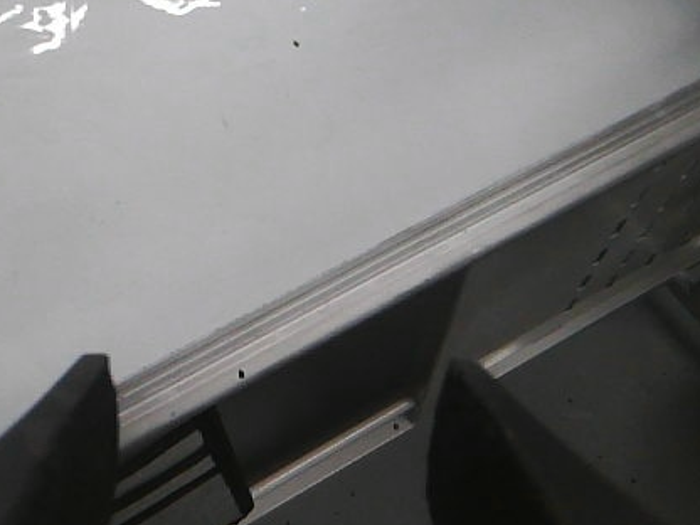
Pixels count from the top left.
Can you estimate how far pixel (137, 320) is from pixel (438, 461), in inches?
The real-world distance between pixel (438, 461) and pixel (137, 320) is approximately 5.7 inches.
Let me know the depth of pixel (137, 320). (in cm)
The camera sees pixel (137, 320) at a depth of 23.9 centimeters.
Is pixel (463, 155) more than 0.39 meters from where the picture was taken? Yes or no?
No.
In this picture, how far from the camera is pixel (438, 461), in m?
Pixel (438, 461) lies at roughly 0.114 meters from the camera.
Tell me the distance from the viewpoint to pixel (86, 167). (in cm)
The estimated depth of pixel (86, 167) from the camera is 21.7 centimeters.
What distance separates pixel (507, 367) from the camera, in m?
Pixel (507, 367) has a depth from the camera of 0.696 meters.
